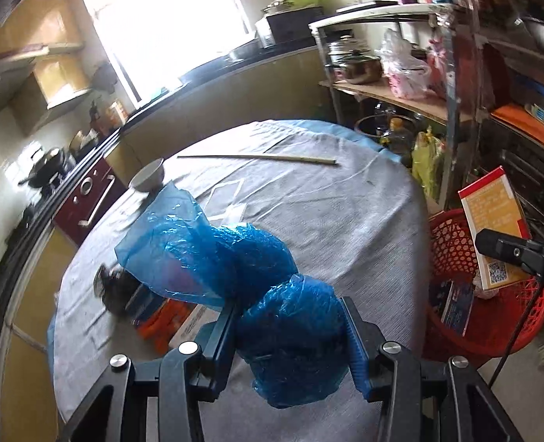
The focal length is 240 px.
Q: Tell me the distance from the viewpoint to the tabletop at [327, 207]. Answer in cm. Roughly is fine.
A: About 33 cm
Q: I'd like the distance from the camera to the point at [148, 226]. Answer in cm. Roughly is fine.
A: About 11 cm
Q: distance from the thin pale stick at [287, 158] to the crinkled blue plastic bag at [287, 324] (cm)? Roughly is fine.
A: About 41 cm
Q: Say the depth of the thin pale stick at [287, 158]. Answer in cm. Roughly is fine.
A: About 47 cm
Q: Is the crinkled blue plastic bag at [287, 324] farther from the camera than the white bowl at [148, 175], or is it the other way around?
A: The white bowl
